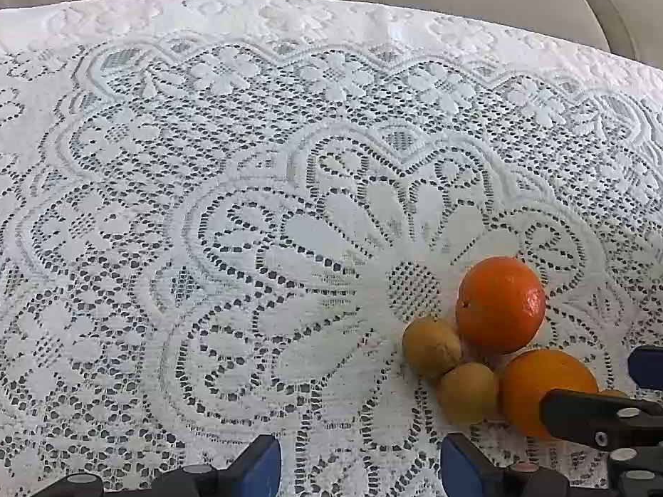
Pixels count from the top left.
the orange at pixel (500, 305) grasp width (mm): 40
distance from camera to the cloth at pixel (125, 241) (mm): 250
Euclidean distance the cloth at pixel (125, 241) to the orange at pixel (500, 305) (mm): 185
